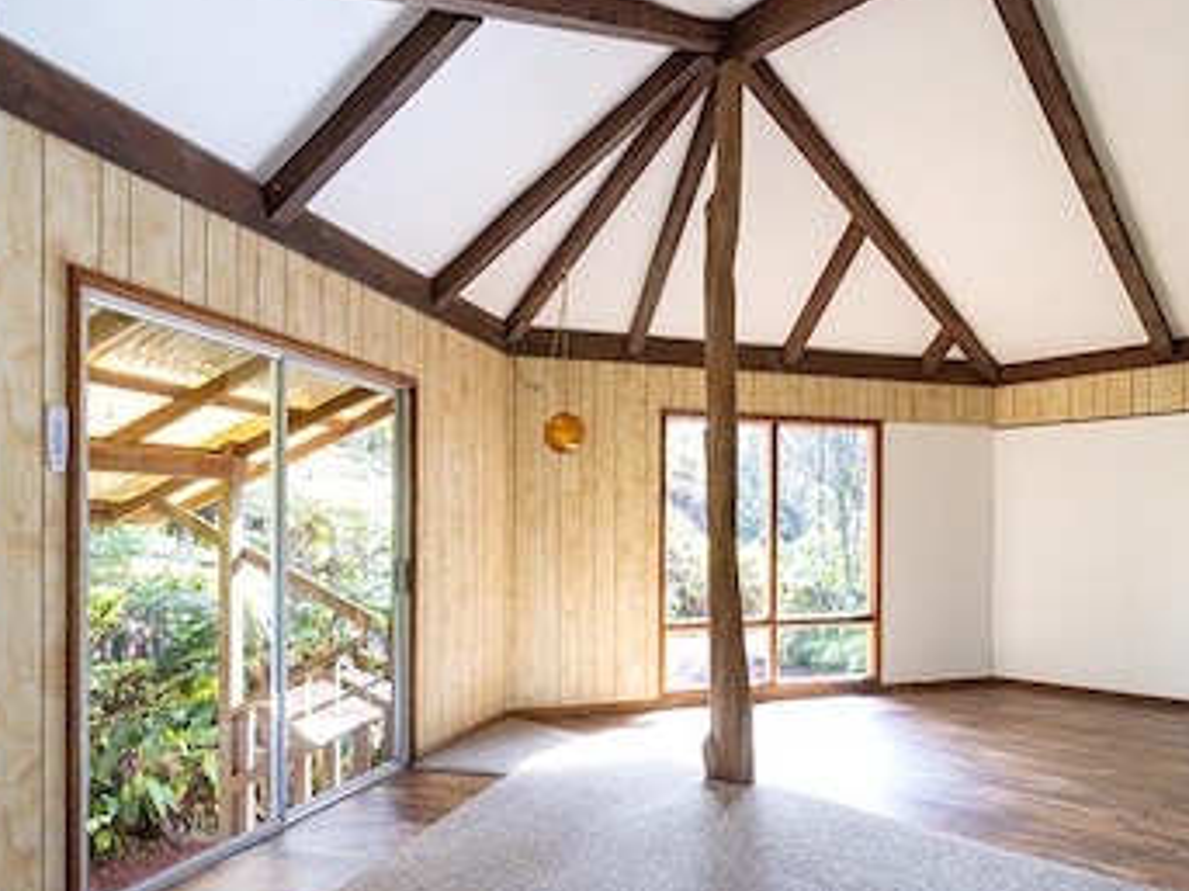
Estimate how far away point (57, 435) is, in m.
2.621
